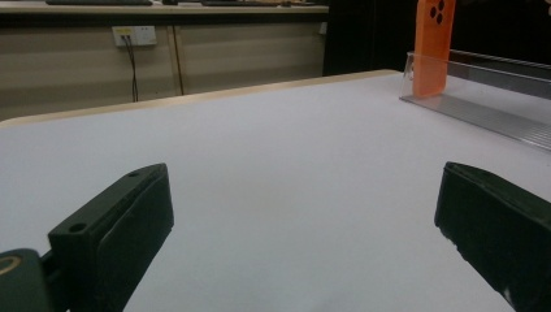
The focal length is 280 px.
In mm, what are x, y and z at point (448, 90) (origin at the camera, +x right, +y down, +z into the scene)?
(244, -93, 396)

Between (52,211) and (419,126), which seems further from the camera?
(419,126)

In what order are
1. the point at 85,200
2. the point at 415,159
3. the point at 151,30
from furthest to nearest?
the point at 151,30, the point at 415,159, the point at 85,200

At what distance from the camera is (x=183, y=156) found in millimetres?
286

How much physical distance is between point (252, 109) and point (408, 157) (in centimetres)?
20.9

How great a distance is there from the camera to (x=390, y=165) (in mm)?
284

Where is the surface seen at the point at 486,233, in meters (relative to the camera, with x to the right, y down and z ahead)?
(0.056, 0.020, 0.074)

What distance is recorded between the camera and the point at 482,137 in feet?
1.138

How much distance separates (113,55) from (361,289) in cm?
141.7

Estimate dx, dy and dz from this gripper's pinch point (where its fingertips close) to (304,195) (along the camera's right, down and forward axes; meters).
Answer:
(0.015, 0.026, 0.126)

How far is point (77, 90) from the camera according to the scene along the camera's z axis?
1.222m

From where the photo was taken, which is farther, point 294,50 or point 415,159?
point 294,50

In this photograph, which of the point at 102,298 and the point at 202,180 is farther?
the point at 202,180

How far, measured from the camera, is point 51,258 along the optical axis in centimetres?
5.7

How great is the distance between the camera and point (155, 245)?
81 millimetres

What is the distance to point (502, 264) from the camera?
0.070m

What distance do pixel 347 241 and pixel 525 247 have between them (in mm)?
140

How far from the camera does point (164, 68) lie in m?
1.385

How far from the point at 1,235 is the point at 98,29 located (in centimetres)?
126.3

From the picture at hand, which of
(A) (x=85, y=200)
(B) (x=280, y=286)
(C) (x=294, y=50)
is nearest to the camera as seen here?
(B) (x=280, y=286)

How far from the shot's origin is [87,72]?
121.3cm

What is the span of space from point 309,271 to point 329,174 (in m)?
0.110

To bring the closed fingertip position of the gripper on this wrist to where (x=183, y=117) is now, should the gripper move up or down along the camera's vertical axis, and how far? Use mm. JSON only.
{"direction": "up", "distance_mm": 58}

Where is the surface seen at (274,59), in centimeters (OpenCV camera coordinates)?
(-0.7, -58.4, 169.5)

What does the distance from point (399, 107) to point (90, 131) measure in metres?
0.417

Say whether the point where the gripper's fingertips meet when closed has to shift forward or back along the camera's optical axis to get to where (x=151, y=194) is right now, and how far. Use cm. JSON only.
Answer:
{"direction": "back", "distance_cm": 3.5}

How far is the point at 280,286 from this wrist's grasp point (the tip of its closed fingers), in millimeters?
87
